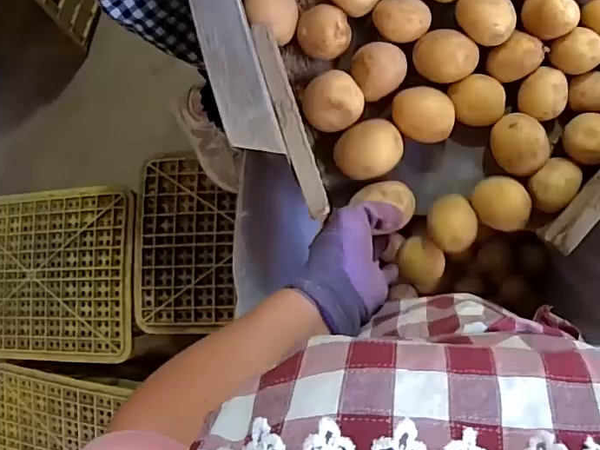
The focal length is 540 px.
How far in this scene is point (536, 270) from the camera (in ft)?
2.57

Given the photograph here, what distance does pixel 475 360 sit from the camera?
0.23 metres

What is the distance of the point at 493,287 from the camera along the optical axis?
0.79 m

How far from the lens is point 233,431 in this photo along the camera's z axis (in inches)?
8.96

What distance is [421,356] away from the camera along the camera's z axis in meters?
0.24

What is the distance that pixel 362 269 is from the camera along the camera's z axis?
40.7 centimetres

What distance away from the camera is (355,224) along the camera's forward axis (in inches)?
16.14

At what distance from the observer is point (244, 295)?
23.12 inches

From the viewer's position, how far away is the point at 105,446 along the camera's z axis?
28.1 centimetres
